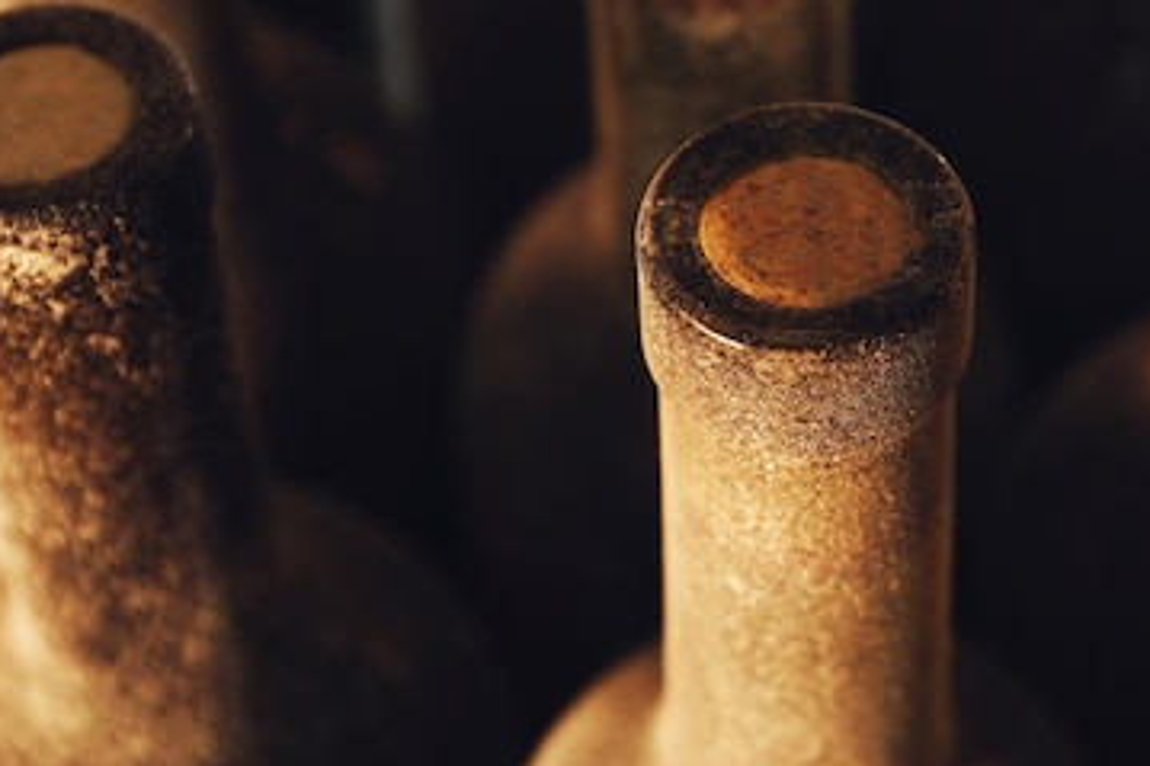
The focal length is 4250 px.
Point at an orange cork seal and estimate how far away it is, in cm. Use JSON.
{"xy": [808, 232], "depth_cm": 36.0}
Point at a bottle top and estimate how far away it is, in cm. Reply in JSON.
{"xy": [808, 274], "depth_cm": 35.7}
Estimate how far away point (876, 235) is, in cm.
36.1
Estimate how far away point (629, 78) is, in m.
0.423
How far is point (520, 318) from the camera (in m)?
0.471
